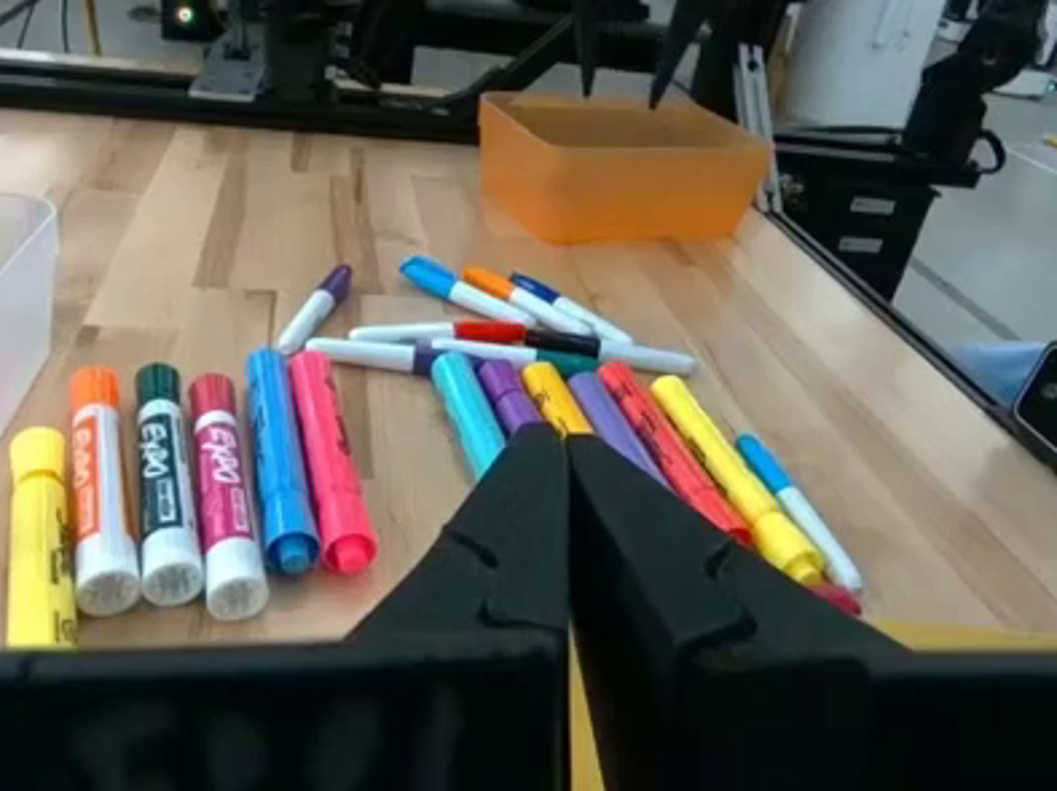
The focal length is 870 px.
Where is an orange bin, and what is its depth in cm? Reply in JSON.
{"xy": [607, 170], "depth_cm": 57.3}
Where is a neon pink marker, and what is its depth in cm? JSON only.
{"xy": [334, 481], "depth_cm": 31.1}
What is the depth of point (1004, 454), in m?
0.43
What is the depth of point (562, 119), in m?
0.67
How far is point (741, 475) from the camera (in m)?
0.35
